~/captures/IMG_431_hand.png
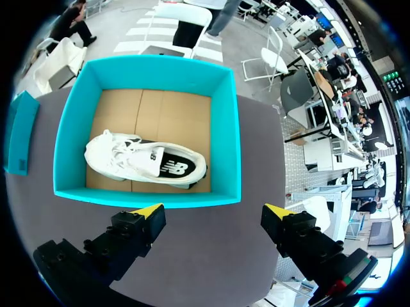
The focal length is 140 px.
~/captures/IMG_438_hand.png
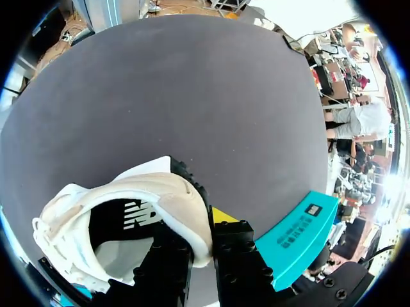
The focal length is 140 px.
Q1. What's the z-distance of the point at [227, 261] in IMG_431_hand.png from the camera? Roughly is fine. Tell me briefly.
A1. It's about 34 centimetres away.

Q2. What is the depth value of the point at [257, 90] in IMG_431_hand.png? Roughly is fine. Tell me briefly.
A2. 160 centimetres.

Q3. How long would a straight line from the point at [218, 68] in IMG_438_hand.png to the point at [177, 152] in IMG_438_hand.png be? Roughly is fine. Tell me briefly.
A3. About 19 centimetres, straight-line.

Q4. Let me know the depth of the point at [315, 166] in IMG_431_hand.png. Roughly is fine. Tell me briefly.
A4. Maybe 176 centimetres.

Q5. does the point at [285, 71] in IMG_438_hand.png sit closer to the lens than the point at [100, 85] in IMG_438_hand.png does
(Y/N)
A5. N.

